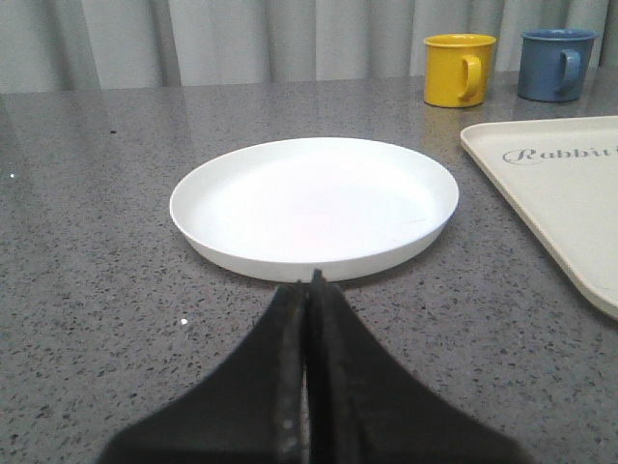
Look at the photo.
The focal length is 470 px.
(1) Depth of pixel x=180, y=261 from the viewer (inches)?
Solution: About 11in
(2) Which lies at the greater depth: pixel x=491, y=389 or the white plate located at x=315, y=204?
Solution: The white plate located at x=315, y=204
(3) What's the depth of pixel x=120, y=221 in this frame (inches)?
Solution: About 13in
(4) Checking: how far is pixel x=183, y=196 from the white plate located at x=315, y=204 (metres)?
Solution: About 0.09m
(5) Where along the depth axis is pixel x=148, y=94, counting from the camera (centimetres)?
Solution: About 69cm
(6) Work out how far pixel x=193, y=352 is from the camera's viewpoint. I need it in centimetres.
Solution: About 21cm
